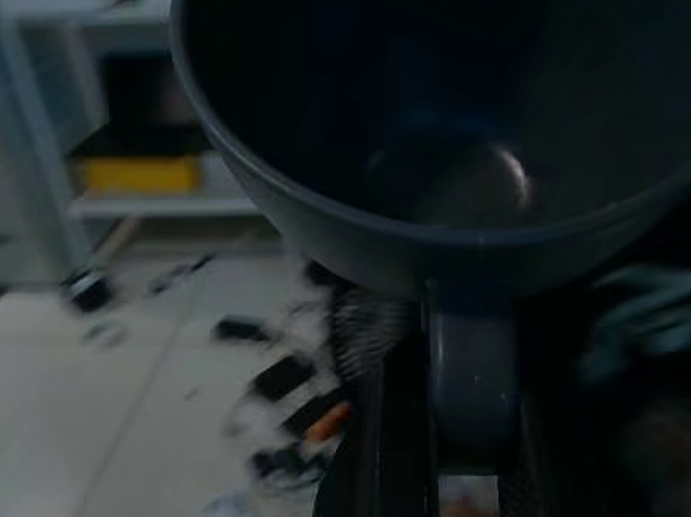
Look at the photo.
The camera's distance to pixel 283,438 is greater than its distance to pixel 365,172 by 0.93m.
A string stretched from pixel 302,397 to pixel 510,323 would measure 1.12m.
From the lens, pixel 519,464 is about 0.08m away.
Of pixel 376,382 and pixel 447,167, the more distant from the viewpoint is pixel 447,167.
In the depth comparison of pixel 510,323 and pixel 302,397, the closer one is pixel 510,323.
